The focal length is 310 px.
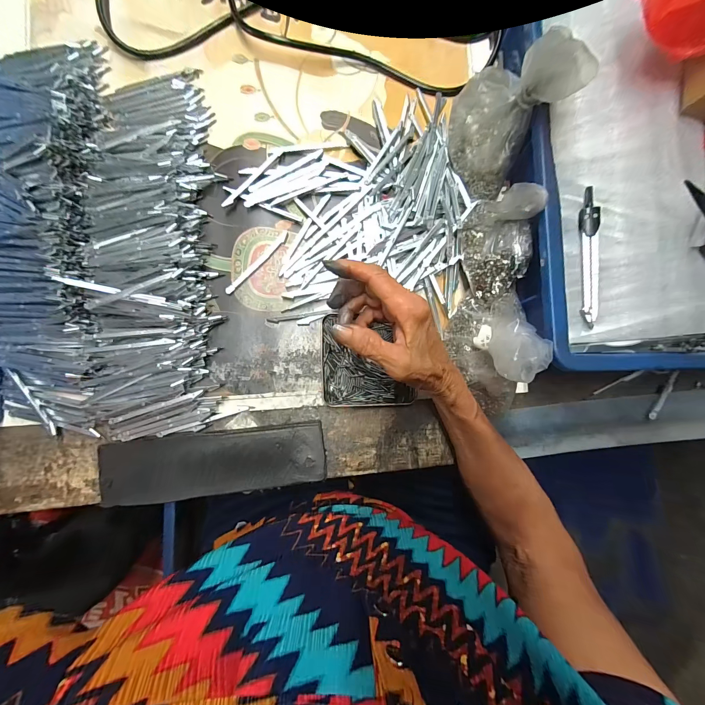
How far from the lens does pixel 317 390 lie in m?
0.325

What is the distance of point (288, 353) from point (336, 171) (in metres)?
0.206

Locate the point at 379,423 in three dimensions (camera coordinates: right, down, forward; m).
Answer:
(0.029, 0.074, 0.327)

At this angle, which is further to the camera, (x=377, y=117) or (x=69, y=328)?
(x=377, y=117)

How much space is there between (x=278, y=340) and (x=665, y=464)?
145.0cm

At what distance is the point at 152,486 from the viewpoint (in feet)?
0.989

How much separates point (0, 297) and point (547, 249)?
49.7cm

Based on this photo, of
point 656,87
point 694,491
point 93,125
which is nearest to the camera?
point 656,87

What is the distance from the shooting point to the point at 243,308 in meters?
0.329

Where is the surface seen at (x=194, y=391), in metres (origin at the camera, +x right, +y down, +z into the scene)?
(-0.158, 0.039, 0.310)

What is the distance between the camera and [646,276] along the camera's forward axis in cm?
25.3

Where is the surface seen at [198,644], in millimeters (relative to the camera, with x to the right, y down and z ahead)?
(-92, 174, 185)

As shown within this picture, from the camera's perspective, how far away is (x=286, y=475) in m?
0.307

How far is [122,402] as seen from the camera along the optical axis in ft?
0.997

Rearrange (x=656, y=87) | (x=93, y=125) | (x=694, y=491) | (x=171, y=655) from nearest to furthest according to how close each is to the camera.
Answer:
1. (x=171, y=655)
2. (x=656, y=87)
3. (x=93, y=125)
4. (x=694, y=491)

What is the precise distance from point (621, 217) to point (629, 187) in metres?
0.025

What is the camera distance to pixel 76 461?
1.020 feet

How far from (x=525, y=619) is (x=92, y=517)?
44.7cm

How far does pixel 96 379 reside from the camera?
0.301 metres

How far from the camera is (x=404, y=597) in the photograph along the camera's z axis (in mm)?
240

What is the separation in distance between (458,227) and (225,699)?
0.384 meters

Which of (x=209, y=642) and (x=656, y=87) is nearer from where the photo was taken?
(x=209, y=642)

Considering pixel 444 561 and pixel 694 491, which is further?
pixel 694 491
